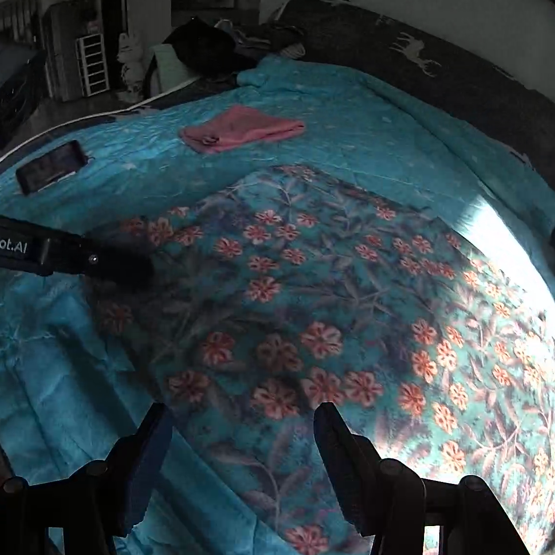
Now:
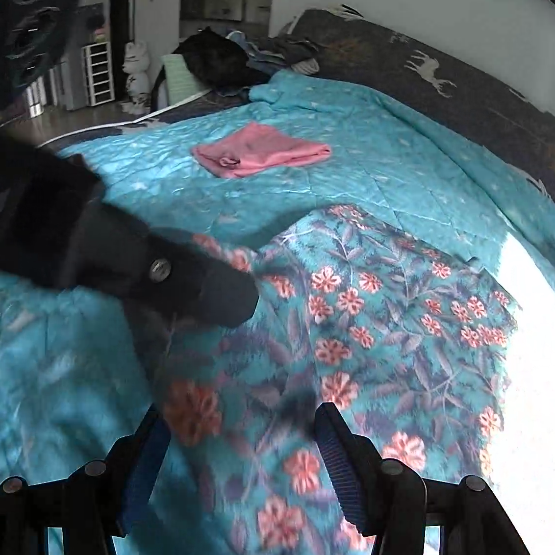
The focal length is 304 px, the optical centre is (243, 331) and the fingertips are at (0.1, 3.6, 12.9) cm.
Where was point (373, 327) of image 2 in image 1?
[307, 250]
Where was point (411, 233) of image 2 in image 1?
[363, 187]
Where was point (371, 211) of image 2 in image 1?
[328, 171]
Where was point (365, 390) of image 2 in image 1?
[287, 288]
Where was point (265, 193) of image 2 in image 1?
[235, 162]
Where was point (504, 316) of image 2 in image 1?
[454, 254]
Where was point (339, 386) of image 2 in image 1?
[264, 284]
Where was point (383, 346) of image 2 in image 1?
[315, 264]
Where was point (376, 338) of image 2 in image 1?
[308, 257]
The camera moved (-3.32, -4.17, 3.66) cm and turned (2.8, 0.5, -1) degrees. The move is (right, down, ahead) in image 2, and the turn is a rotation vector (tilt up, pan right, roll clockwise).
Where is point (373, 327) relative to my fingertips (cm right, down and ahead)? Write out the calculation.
Same point in image 1: (307, 250)
Lens distortion: too large to triangulate
Depth by eye ≈ 16.0 cm
Right of the camera ≈ 7.3 cm
Down from the camera ≈ -0.2 cm
Offset = (right, down, depth) - fingertips = (7.3, -0.2, 16.0) - (0.1, 3.6, 12.9) = (7.2, -3.8, 3.1) cm
Between the fingers? no
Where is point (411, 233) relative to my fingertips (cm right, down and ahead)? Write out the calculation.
Same point in image 1: (363, 187)
Lens distortion: too large to triangulate
Depth by eye ≈ 26.0 cm
Right of the camera ≈ 16.8 cm
Down from the camera ≈ -9.9 cm
Offset = (right, down, depth) - fingertips = (16.8, -9.9, 26.0) - (0.1, 3.6, 12.9) = (16.7, -13.5, 13.1) cm
Between the fingers? no
